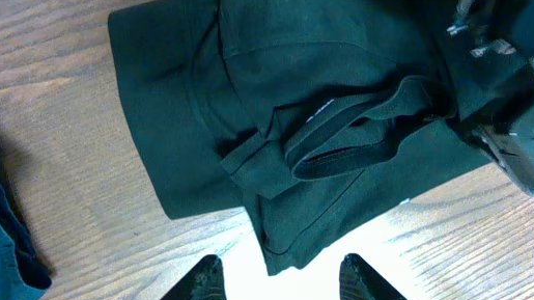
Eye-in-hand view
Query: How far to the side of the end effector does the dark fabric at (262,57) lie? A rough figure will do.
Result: 15 mm left
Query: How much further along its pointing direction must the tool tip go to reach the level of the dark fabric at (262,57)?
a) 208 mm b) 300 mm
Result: a)
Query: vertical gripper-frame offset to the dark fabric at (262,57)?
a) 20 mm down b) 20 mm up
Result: b)
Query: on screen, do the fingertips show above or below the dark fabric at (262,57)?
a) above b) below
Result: b)
